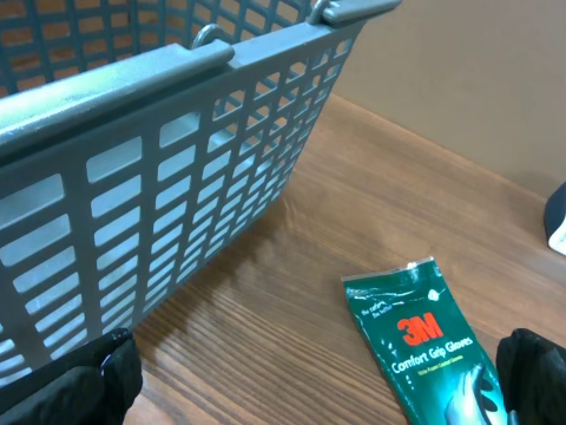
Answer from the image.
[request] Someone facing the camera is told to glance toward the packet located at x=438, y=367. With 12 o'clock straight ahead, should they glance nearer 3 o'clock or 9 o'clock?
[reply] 9 o'clock
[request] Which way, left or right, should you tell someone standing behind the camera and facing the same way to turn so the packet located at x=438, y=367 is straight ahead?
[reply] right
